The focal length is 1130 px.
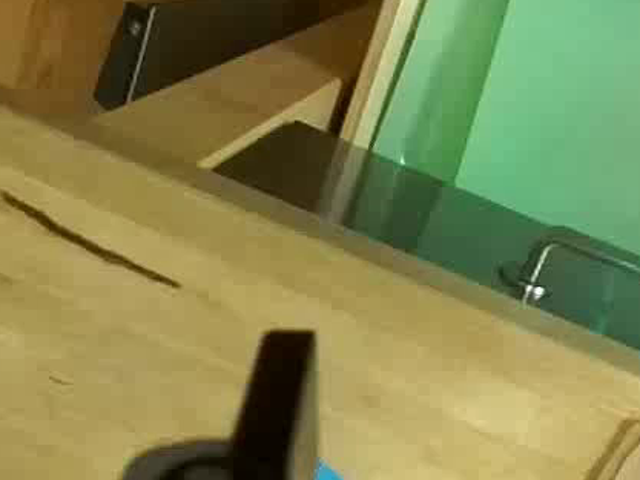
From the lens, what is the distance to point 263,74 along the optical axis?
2.290ft

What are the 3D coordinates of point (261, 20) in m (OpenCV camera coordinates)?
(-0.056, -0.218, 1.124)

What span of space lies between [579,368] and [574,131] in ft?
1.202

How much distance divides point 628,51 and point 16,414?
17.62 inches

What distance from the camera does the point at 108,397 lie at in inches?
18.85

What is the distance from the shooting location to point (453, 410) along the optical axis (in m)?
0.432

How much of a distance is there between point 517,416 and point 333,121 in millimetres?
384

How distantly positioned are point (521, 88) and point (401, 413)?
1.218 ft

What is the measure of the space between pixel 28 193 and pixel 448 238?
207mm

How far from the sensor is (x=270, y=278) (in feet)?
1.438

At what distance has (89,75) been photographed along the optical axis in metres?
1.429

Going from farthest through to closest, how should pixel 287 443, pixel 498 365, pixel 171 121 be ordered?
pixel 171 121 → pixel 498 365 → pixel 287 443

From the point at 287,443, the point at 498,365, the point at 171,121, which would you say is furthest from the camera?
the point at 171,121

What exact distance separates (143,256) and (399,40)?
35.6 cm

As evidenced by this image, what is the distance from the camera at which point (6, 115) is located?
454mm

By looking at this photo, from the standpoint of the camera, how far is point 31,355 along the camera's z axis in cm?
48.3

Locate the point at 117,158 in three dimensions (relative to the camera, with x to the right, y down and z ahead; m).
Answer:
(-0.078, -0.032, 0.444)

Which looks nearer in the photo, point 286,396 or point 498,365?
point 286,396

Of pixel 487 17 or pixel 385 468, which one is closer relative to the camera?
pixel 385 468

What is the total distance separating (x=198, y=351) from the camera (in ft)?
1.504

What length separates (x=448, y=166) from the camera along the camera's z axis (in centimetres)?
79.0

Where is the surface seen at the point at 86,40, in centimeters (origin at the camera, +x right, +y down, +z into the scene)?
(-28.5, -24.6, 141.6)

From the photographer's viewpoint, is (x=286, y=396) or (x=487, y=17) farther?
(x=487, y=17)
